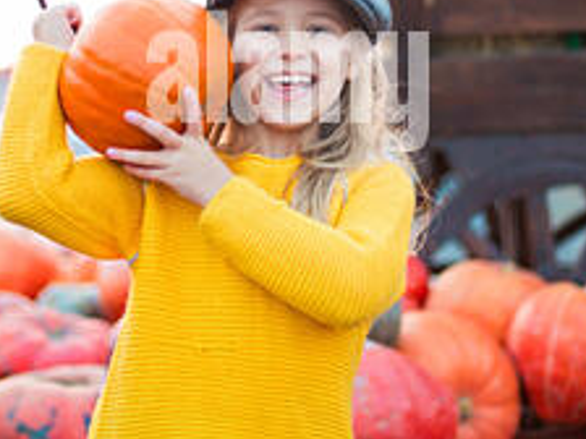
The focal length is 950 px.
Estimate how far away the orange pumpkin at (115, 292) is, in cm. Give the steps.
Opposite edges: (113, 262), (111, 322)
Actual size ≈ 24.3 cm
Size in pixels = √((113 − 111)² + (322 − 262)²) = 60 px
Distance = focal length × actual size / size in pixels = 950 × 24.3 / 60 = 384.8 cm
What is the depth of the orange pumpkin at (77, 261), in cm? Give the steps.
Opposite edges: (57, 263), (96, 263)
Actual size ≈ 19.3 cm
Size in pixels = 96 − 57 = 39 px
Distance = focal length × actual size / size in pixels = 950 × 19.3 / 39 = 470.1 cm
